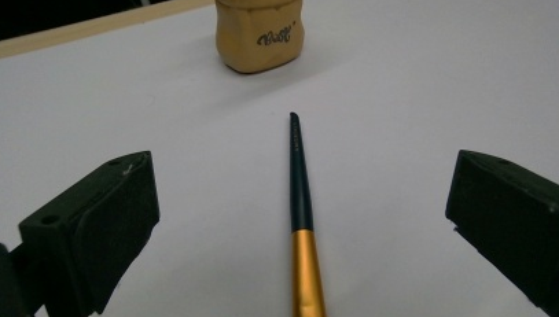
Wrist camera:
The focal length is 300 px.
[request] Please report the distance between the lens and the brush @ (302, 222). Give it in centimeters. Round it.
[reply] 17 centimeters.
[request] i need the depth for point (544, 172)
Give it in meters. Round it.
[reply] 0.20 meters.
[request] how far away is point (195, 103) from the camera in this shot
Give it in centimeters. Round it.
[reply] 25 centimeters.
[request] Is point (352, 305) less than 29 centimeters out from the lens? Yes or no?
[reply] Yes.
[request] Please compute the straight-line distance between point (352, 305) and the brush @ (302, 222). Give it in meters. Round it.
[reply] 0.05 meters.
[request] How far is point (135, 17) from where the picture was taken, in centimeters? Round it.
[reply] 40 centimeters.
